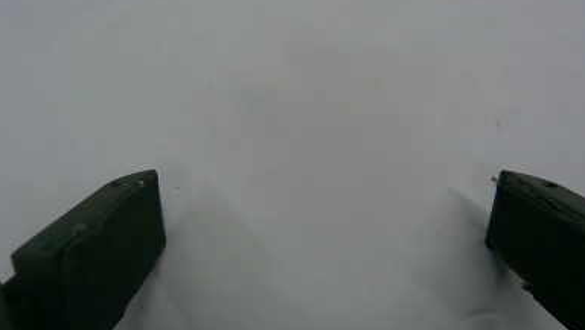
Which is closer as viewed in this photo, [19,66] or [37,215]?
[37,215]

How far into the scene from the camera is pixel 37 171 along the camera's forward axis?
0.11 m

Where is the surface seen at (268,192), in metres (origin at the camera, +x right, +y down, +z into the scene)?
(-0.007, 0.008, 0.102)

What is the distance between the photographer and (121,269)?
0.224ft

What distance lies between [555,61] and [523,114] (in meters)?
0.03

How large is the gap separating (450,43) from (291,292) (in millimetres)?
112

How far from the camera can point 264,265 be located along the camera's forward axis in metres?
0.09

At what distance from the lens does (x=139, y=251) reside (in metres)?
0.07

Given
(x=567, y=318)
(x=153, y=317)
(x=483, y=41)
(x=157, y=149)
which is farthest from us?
(x=483, y=41)

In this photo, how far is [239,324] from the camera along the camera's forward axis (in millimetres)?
86

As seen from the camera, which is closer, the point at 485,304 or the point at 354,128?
the point at 485,304

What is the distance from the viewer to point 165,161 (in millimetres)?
107

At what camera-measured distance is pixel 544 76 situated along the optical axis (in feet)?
0.40

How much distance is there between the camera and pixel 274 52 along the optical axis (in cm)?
12.8

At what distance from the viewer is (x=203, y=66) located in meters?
0.12

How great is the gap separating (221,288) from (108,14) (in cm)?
12.3

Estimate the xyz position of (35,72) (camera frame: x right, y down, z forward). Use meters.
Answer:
(-0.097, -0.035, 0.125)

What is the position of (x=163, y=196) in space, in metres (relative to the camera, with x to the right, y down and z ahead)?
(-0.040, 0.010, 0.102)

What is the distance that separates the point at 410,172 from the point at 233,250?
0.06m

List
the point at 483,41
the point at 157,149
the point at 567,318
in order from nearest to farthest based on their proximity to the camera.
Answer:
the point at 567,318 → the point at 157,149 → the point at 483,41

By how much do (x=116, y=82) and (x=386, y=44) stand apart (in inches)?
4.08

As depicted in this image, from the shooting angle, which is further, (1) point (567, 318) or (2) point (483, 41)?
(2) point (483, 41)

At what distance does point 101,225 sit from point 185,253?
35 mm
